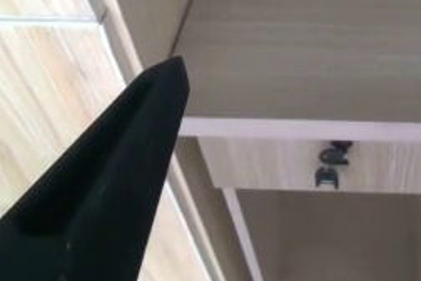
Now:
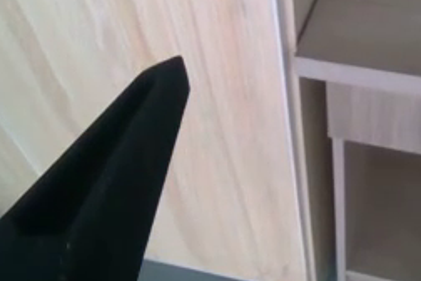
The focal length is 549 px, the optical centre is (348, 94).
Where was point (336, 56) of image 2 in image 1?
[201, 109]
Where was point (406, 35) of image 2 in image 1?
[275, 73]
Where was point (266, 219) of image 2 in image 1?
[171, 277]
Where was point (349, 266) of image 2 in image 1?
out of view
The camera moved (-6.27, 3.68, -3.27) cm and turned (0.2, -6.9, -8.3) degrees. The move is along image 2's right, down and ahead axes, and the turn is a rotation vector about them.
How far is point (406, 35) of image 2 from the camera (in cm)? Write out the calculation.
Same point in image 1: (275, 73)
Lens distortion: small
Without the rotation = (275, 73) rotated by (-0.2, 6.9, 8.3) degrees = (345, 70)
Shift in x = 345 - 406 = -61 px
Pixels from centre = 345 - 348 = -3 px
Depth = (focal length * move right - pixels from centre * move ahead) / shift = (549 * (-6.27) - (-3) * (-3.27)) / (-61) = (-3442.23 - 9.81) / (-61) = -3452.04 / (-61) = 56.6 cm
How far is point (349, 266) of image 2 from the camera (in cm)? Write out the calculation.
Same point in image 1: out of view, so can't triangulate
Depth ≈ 95.1 cm
